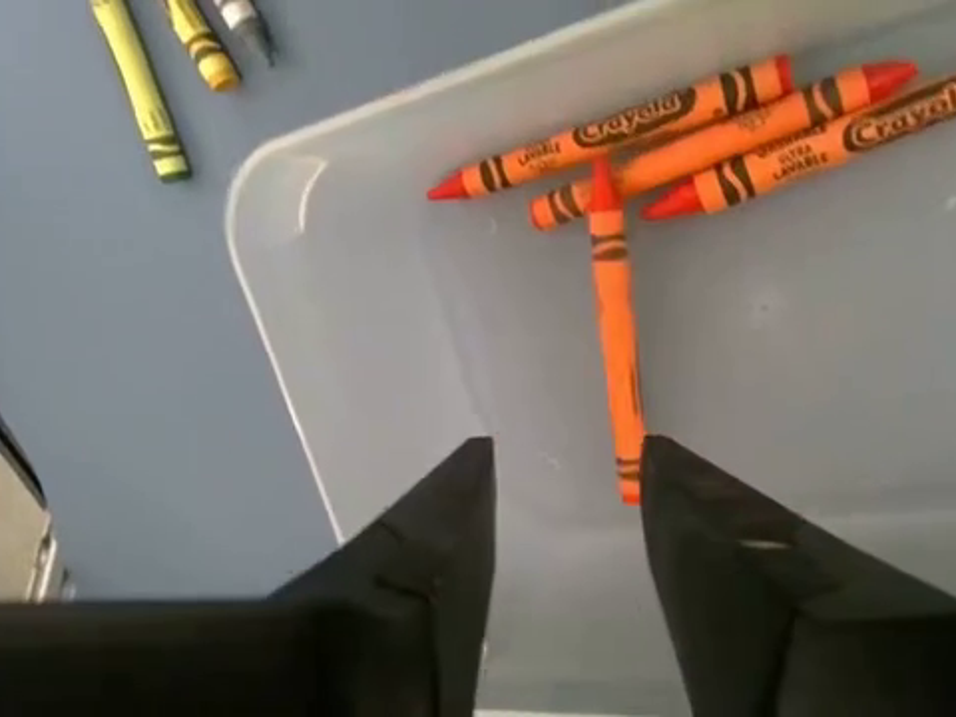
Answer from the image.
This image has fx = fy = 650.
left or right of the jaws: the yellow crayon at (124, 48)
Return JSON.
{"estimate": "left"}
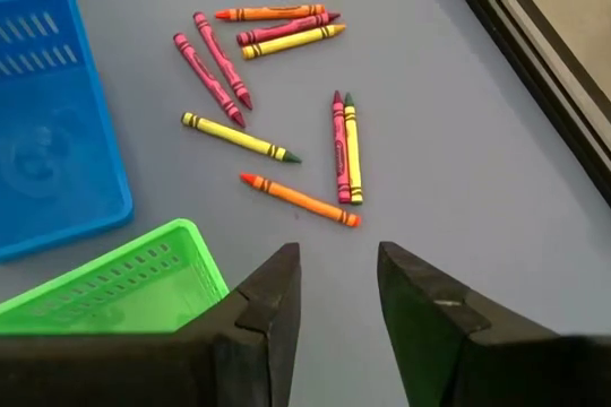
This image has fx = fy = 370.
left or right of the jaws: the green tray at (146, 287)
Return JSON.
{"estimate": "left"}
